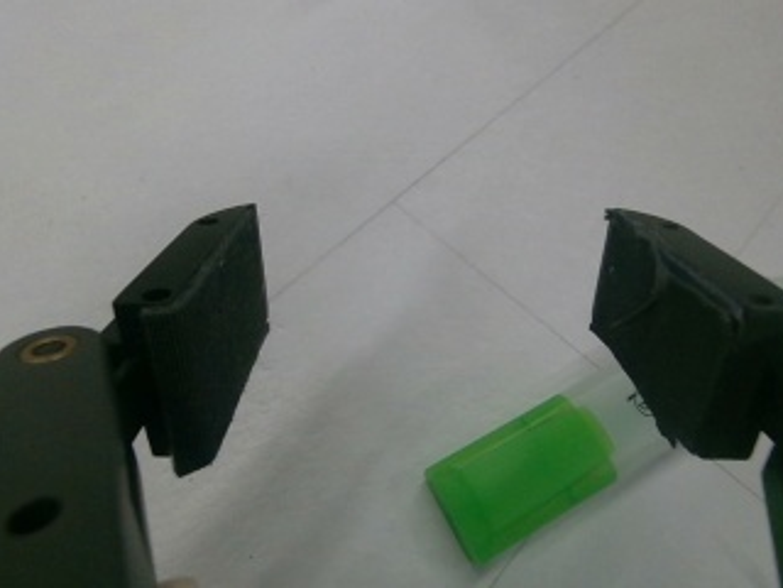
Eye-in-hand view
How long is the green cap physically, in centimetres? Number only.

4.4

